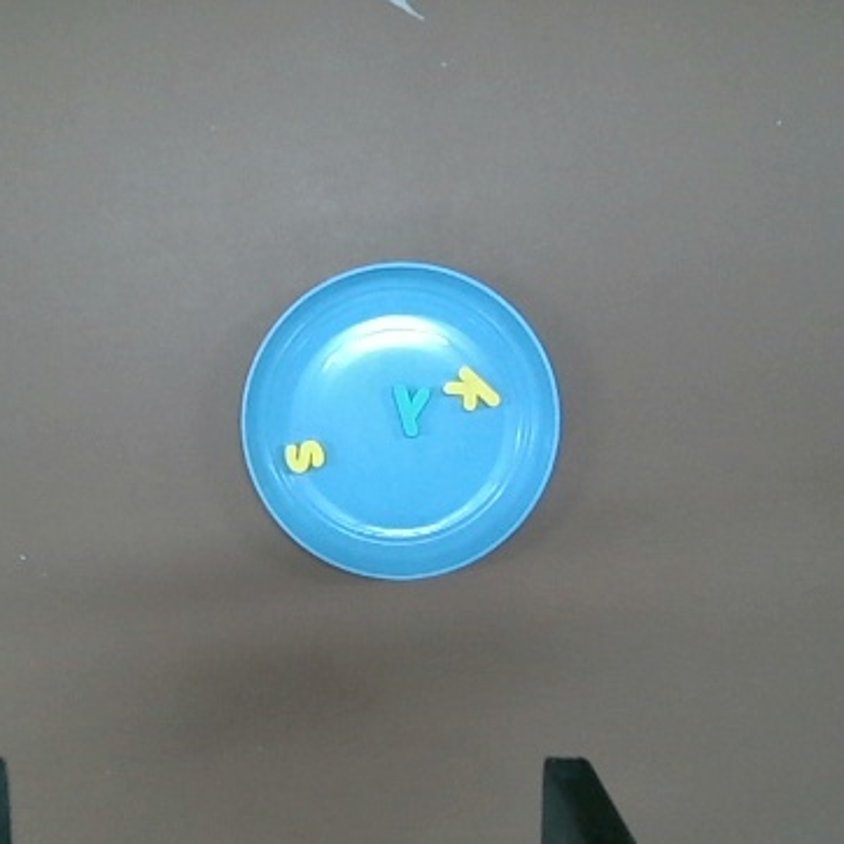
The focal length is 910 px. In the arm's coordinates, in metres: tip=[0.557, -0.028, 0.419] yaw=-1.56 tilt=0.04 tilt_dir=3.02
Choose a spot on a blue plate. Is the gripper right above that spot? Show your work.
Blue plate: at (399, 509)
Spot straight below the gripper: (323, 453)
Offset right in the image ≈ 0.049 m
Offset up in the image ≈ -0.038 m
Image right, in the arm's axes = (cos(yaw), sin(yaw)) = (cos(-1.56), sin(-1.56)) = (0.011, -1.000)
Image up, in the arm's axes = (-sin(yaw), cos(yaw)) = (1.000, 0.011)
Move = offset right * image right + offset up * image up = 0.049 * (0.011, -1.000) + (-0.038) * (1.000, 0.011) = (-0.037, -0.049) m
Target = tip + move = (0.557, -0.028) + (-0.037, -0.049) = (0.520, -0.077) m
Length of the move = sqrt((-0.037)^2 + (-0.049)^2) = 0.061 m
Lined up (within 0.02 m)? 0.061 >= 0.02, so no
